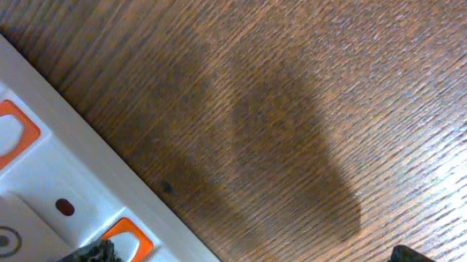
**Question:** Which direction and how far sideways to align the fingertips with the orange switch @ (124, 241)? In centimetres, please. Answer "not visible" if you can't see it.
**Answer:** 4.7 to the left

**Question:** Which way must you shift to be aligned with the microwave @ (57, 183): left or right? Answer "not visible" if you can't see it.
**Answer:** not visible

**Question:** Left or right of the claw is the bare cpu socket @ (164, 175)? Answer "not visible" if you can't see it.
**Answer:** not visible

